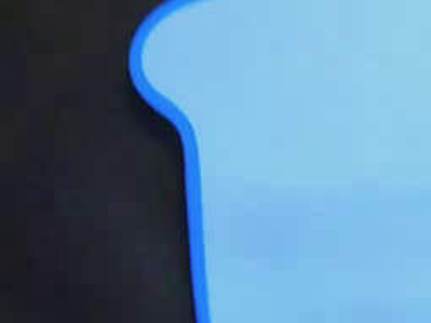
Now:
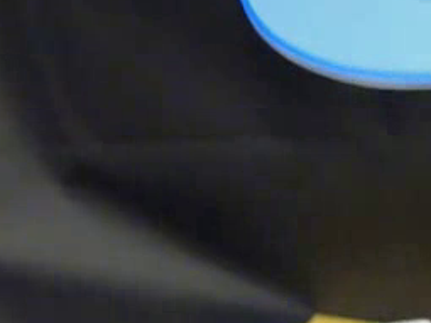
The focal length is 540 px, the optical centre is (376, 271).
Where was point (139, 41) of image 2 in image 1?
out of view
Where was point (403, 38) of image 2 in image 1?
out of view
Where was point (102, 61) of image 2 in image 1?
out of view
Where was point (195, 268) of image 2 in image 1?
out of view
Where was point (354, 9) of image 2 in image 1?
out of view
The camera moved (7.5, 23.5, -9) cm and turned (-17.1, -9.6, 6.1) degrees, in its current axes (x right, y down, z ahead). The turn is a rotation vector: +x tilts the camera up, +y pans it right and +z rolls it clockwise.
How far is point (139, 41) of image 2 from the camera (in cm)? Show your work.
In image 1: out of view, so can't triangulate
Depth by eye: about 40.8 cm
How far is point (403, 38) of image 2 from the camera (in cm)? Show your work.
In image 1: out of view, so can't triangulate
Depth by eye: about 34.9 cm
